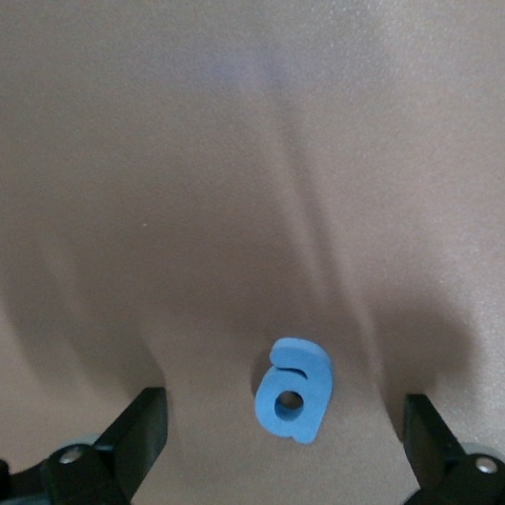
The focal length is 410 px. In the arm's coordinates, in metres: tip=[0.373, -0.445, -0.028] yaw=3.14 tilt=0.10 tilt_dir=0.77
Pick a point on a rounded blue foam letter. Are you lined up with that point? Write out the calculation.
Rounded blue foam letter: pixel (301, 370)
Going straight down, the gripper lands at: (287, 411)
Offset right in the picture ≈ 0.009 m
Offset up in the picture ≈ 0.027 m
Picture right, in the arm's axes = (cos(yaw), sin(yaw)) = (cos(3.14), sin(3.14)) = (-1.000, 0.002)
Picture up, in the arm's axes = (-sin(yaw), cos(yaw)) = (-0.002, -1.000)
Move = offset right × picture right + offset up × picture up = 0.009 × (-1.000, 0.002) + 0.027 × (-0.002, -1.000) = (-0.009, -0.027) m
New position = tip + move = (0.373, -0.445) + (-0.009, -0.027) = (0.364, -0.472) m
Length of the move = √((-0.009)² + (-0.027)²) = 0.028 m
Lined up (within 0.02 m)? 0.028 ≥ 0.02, so no
